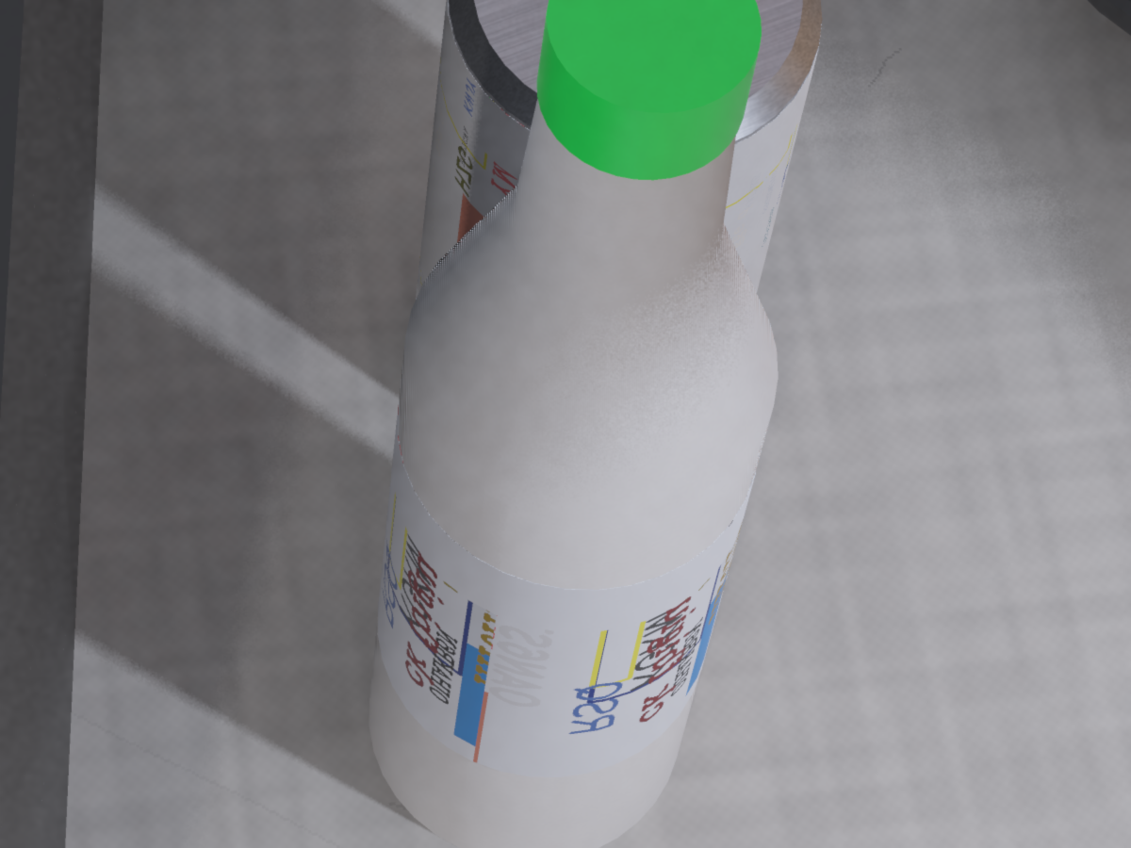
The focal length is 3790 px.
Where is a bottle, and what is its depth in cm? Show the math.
Position in the image: (576, 444)
Edge pixels: (399, 403), (764, 439)
Apparent size = √((764 - 399)² + (439 - 403)²) = 367 px
True size ≈ 5.9 cm
Distance = focal length · true size / apparent size = 3790 · 5.9 / 367 = 60.9 cm
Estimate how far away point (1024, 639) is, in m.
0.744
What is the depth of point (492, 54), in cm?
65.3
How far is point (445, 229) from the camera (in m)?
0.705
